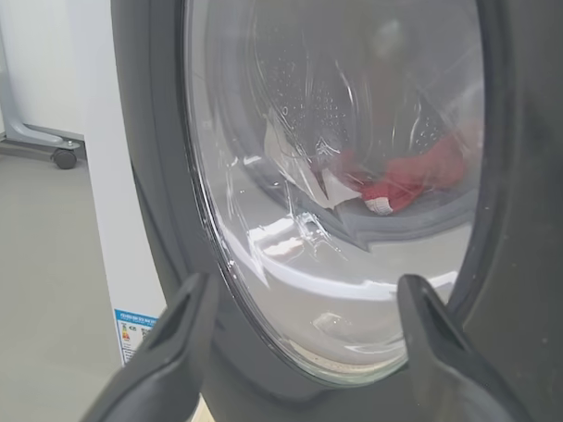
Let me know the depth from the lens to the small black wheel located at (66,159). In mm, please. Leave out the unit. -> 1056
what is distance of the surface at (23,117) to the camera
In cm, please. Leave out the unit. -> 114.2
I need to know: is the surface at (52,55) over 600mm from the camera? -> Yes.
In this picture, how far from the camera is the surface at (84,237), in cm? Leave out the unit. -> 80.9
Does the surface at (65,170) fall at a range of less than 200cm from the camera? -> Yes.
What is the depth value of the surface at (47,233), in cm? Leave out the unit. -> 79.8
